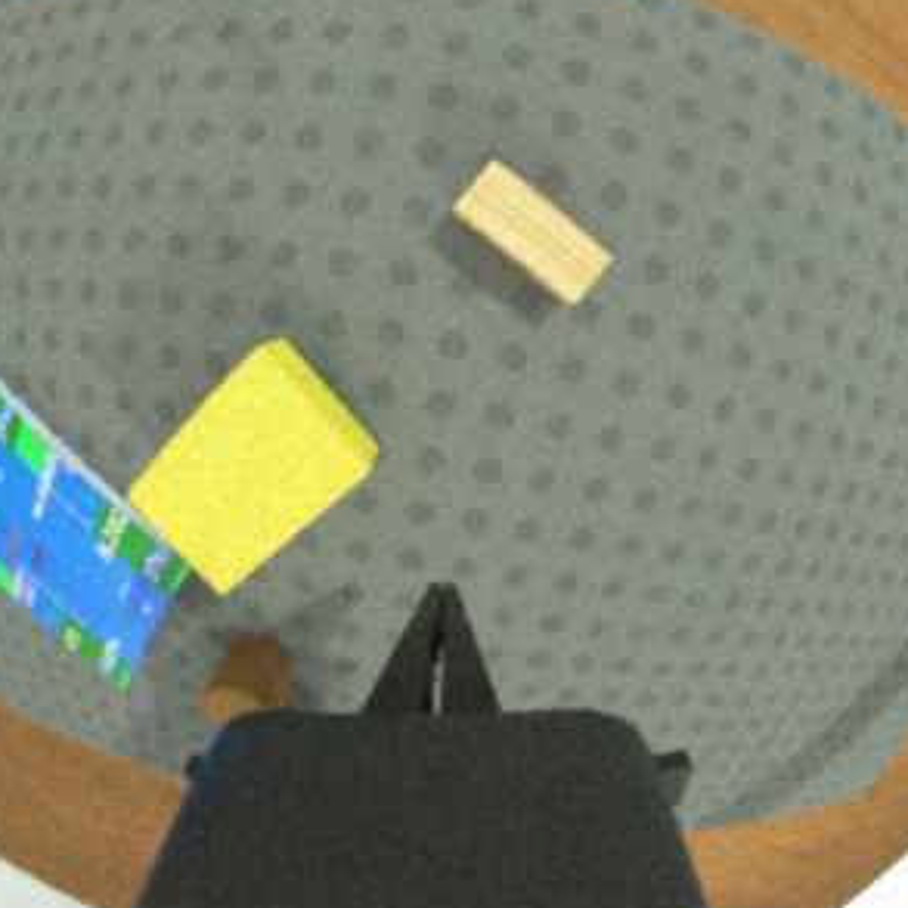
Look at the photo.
By my estimate, the book is 240 mm from the camera.
The approach depth from the fingertips to the cylinder is about 52 mm.
Compared with the jaws, the sponge seen at x=255, y=463 is off to the left.
Of the block seen at x=531, y=233 and point x=543, y=497, the fingers are closer to point x=543, y=497.
To line the gripper up with the cylinder, it should move 110 mm to the left and 90 mm down.
To center point x=181, y=274 on the tool axis, the gripper moves 129 mm to the left and 119 mm up.
The gripper is lined up with point x=392, y=110 once it moves 24 mm to the left and 187 mm up.
